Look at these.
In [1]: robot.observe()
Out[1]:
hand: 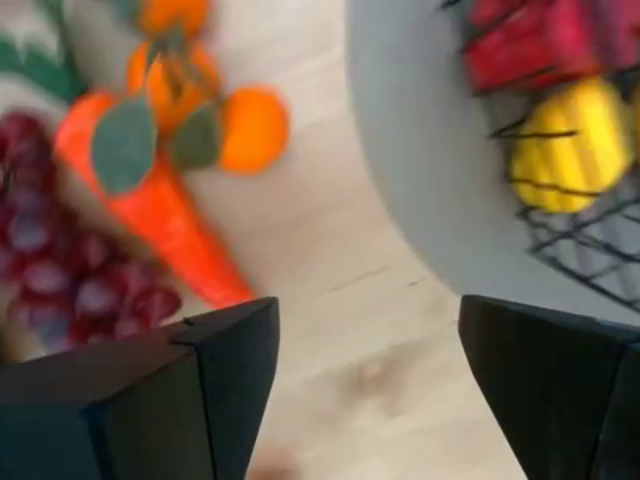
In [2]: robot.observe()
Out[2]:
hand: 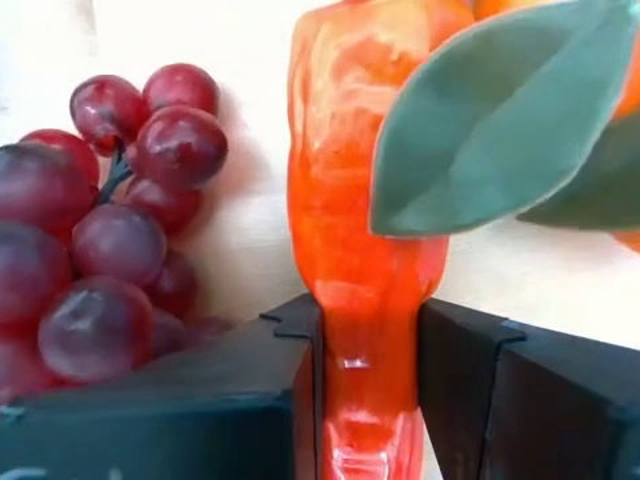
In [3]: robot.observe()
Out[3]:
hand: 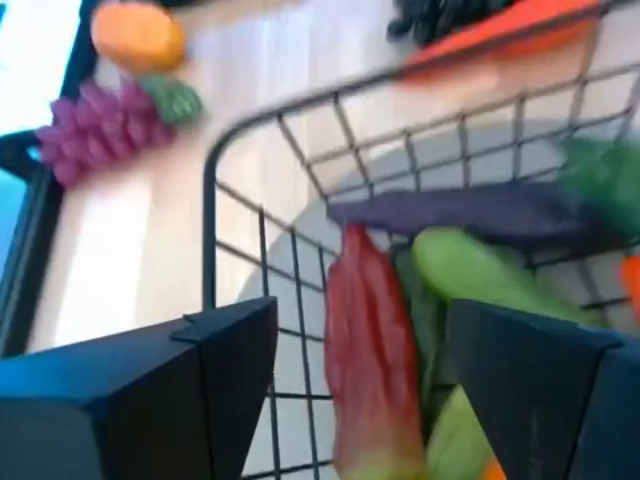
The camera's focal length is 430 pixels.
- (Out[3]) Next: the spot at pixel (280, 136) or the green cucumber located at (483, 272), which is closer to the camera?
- the green cucumber located at (483, 272)
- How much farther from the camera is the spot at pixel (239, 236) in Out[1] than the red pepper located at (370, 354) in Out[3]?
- 5.0 cm
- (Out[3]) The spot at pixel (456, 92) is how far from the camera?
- ~30.8 cm
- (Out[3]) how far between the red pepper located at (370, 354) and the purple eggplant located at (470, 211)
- ~8.9 cm
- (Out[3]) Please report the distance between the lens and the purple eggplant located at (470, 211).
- ~21.9 cm
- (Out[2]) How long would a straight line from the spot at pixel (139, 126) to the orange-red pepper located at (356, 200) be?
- ~5.2 cm
